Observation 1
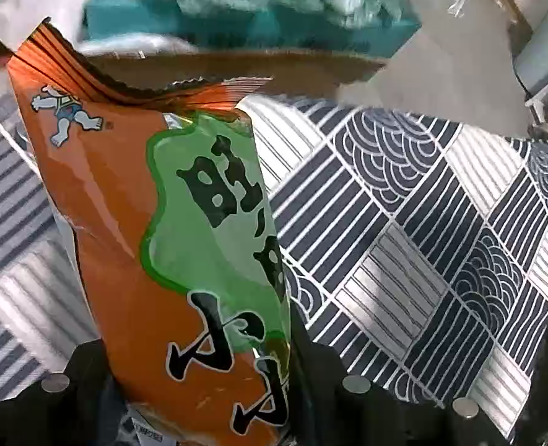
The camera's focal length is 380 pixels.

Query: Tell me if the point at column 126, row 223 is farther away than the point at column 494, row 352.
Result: No.
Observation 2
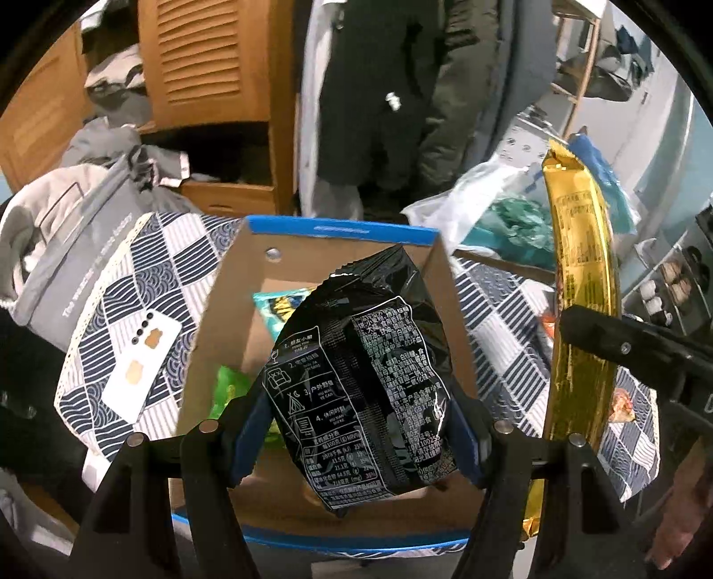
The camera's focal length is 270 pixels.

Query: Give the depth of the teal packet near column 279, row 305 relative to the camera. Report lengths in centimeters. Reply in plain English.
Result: It's roughly 30.6 cm from the lens.
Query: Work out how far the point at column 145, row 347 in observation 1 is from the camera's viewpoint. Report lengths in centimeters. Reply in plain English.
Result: Looks like 8.0 cm.
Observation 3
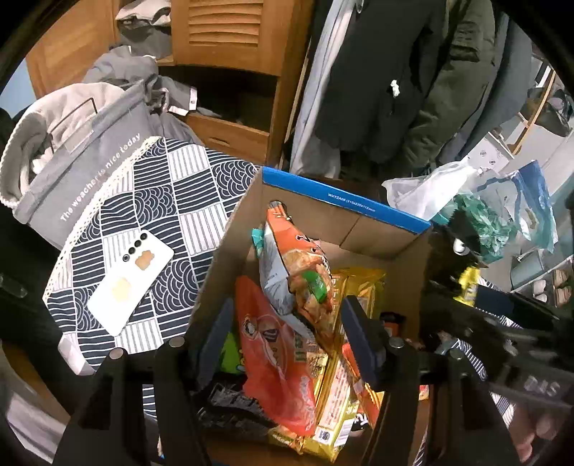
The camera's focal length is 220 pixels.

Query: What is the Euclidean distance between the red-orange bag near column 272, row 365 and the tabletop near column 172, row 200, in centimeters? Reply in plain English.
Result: 29.2 cm
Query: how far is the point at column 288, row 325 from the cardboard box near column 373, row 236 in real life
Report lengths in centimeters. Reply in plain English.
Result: roughly 17.1 cm
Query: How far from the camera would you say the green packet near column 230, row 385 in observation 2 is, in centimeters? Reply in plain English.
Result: Roughly 22.0 cm from the viewpoint.
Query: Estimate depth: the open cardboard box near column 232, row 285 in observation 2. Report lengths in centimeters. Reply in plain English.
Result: 26.0 cm.
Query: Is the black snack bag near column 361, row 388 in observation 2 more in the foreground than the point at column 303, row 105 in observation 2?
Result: Yes.
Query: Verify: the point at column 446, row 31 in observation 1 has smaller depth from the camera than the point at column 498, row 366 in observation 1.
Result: No.
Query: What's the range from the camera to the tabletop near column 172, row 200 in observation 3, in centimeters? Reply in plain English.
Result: 31.8 cm from the camera.
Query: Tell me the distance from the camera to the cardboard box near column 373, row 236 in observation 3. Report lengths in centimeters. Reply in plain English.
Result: 27.8 cm.
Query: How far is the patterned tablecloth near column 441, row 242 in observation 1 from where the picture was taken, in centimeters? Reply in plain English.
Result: Roughly 27.2 cm.
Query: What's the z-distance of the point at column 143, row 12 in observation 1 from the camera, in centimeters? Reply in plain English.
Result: I'd say 26.2 cm.
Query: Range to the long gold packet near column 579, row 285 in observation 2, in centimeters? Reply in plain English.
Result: It's roughly 10.0 cm from the lens.
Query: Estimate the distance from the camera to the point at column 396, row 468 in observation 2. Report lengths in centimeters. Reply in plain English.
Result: The depth is 8.6 cm.
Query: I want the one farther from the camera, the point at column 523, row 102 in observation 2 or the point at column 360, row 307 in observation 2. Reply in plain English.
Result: I think the point at column 523, row 102 in observation 2.
